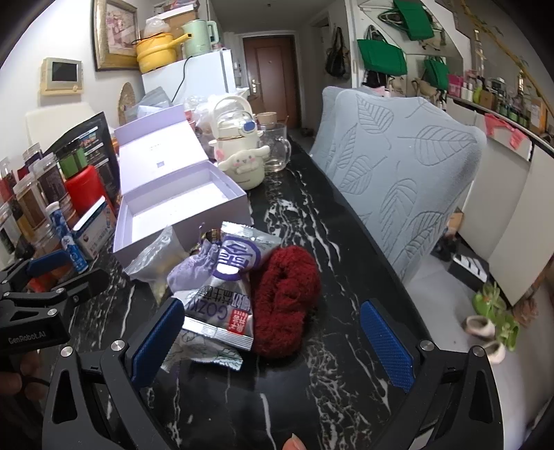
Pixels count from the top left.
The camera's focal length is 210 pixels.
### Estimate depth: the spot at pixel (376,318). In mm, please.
Approximately 89 mm.

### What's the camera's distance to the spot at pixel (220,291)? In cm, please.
Approximately 16.8 cm.

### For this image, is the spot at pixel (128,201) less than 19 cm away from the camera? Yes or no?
No.

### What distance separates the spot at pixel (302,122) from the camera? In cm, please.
Approximately 360.6 cm.

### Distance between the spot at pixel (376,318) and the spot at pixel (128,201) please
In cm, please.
Approximately 50.5 cm.

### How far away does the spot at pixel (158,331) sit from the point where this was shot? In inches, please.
Approximately 3.0 in.

